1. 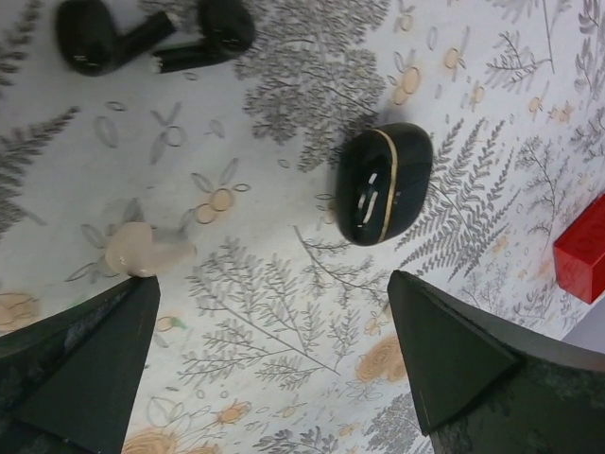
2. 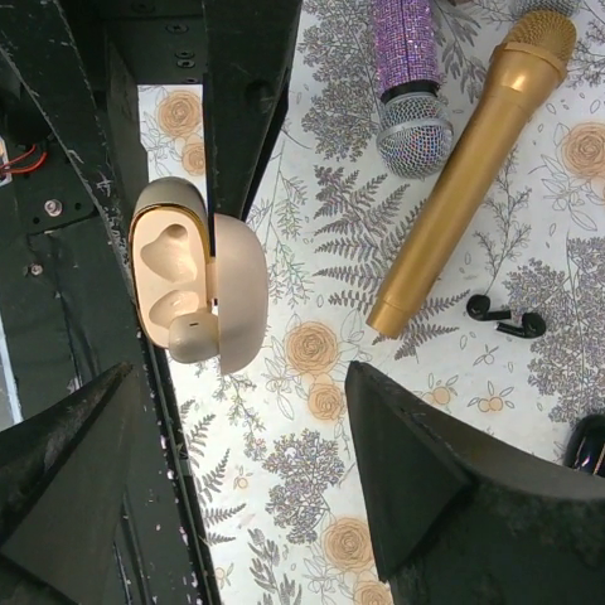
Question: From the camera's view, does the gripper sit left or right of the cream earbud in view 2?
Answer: right

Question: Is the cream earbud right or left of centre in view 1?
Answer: left

